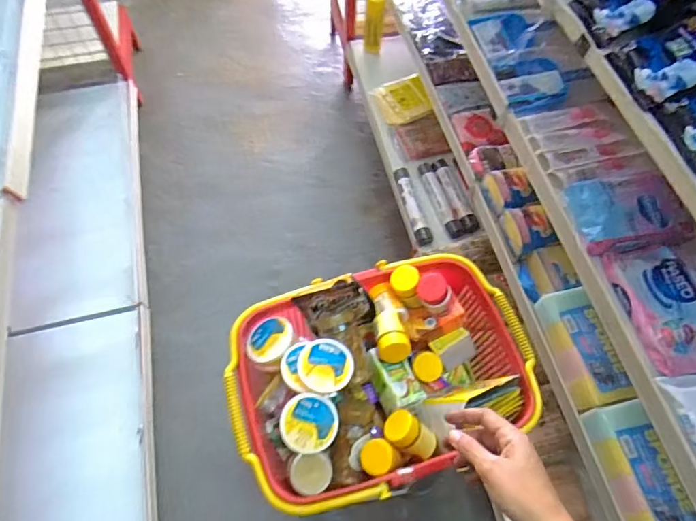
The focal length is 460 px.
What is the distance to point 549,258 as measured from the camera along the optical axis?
927 millimetres

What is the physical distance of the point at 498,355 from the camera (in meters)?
0.74

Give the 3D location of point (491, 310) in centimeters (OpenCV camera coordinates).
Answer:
(22.1, 7.7, 71.2)

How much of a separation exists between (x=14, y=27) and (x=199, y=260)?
775 millimetres

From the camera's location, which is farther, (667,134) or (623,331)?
(623,331)

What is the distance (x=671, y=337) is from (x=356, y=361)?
43.7 centimetres

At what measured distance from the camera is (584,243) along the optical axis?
2.354 feet

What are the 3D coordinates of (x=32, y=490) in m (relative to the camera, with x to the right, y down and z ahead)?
(-0.664, 0.483, 0.973)

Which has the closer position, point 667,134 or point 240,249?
point 667,134

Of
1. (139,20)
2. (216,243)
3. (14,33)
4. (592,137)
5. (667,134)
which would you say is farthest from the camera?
(139,20)

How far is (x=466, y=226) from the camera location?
1.32 metres

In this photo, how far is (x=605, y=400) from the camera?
769 mm

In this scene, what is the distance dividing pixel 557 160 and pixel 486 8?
470mm

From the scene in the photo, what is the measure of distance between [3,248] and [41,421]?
0.45 metres

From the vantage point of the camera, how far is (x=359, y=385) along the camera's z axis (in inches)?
27.37

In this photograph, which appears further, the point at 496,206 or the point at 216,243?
the point at 216,243

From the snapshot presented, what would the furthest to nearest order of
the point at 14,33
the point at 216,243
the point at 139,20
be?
the point at 139,20 → the point at 216,243 → the point at 14,33

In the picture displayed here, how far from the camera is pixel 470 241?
126.7 cm

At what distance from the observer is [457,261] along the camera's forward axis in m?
0.73

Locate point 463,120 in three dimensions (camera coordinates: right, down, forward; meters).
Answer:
(0.290, -0.353, 1.162)

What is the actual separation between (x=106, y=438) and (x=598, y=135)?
4.070 feet

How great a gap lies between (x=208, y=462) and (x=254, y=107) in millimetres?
1316

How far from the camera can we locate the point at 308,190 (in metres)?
1.62
